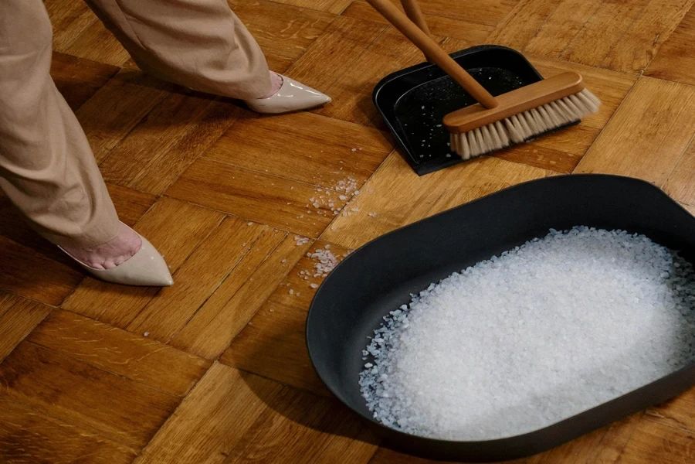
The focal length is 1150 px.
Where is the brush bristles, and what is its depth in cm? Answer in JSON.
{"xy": [525, 124], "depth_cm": 181.7}
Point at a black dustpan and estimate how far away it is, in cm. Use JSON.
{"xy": [442, 97], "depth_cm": 195.4}
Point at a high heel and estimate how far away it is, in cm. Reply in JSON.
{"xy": [135, 269], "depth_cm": 176.0}
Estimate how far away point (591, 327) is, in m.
1.542
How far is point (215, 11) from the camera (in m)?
1.866
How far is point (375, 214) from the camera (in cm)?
179.8
